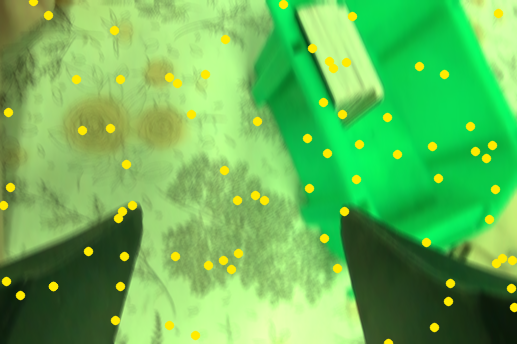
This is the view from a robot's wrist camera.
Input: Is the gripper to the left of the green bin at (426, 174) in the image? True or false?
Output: true
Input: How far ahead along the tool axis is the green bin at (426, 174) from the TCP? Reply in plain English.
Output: 9.2 centimetres more.
